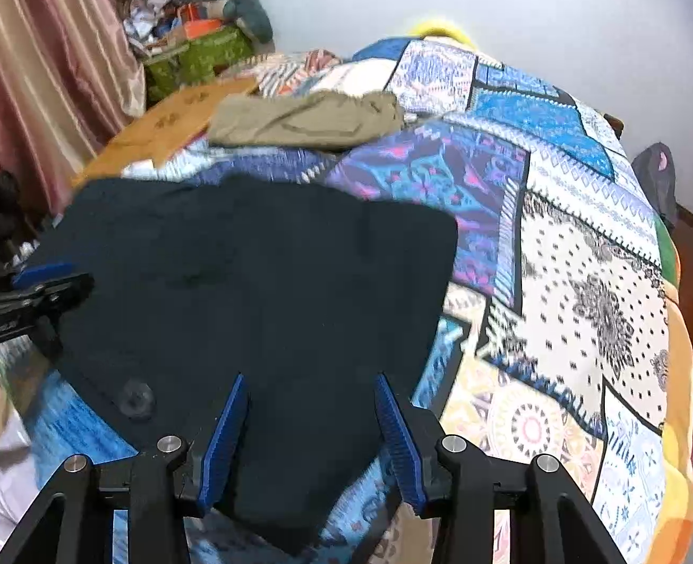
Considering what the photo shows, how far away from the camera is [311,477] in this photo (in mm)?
110

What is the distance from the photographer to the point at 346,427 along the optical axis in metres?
0.127

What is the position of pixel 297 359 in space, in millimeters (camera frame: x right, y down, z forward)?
(-23, 36, 150)

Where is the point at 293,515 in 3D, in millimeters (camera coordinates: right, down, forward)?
(-17, 86, 98)

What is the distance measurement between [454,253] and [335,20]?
1687 mm

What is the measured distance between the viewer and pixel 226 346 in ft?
0.520

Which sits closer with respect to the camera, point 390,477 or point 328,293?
point 390,477

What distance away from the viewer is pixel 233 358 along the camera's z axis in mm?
153

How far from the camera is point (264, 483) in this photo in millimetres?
106

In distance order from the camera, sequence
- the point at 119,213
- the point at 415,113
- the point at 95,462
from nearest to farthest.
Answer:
the point at 95,462 < the point at 119,213 < the point at 415,113

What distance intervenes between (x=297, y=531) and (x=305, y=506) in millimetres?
11

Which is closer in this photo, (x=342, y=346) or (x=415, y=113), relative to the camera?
(x=342, y=346)

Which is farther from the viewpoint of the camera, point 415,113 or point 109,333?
point 415,113

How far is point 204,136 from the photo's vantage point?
1.700ft

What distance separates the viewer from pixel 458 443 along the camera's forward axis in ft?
0.243

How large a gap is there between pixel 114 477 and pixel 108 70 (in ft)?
6.375

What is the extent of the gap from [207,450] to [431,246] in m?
0.166

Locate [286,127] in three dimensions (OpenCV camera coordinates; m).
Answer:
(-0.087, -0.239, 0.462)

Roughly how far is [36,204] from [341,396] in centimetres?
169.5

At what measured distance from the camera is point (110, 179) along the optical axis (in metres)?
0.317

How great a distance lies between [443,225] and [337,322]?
98 millimetres

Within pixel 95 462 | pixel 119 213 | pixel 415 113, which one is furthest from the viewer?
pixel 415 113

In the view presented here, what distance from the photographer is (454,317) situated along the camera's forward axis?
183 millimetres
